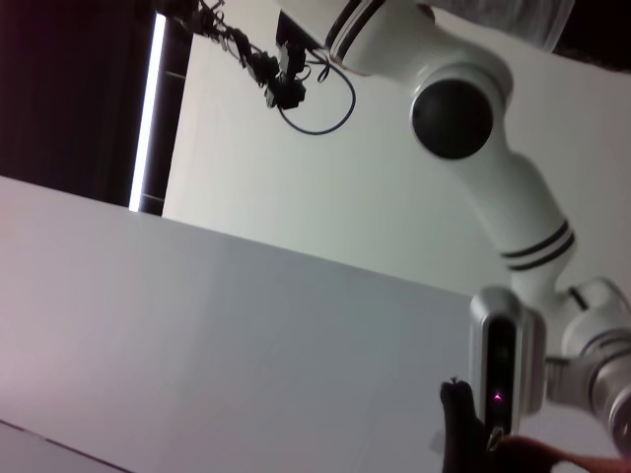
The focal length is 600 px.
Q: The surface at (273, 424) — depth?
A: around 83.2cm
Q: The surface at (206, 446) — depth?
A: around 85.2cm
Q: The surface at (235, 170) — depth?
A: around 179.6cm
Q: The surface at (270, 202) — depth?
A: around 174.7cm
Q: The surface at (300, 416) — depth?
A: around 82.5cm
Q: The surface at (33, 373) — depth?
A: around 95.9cm
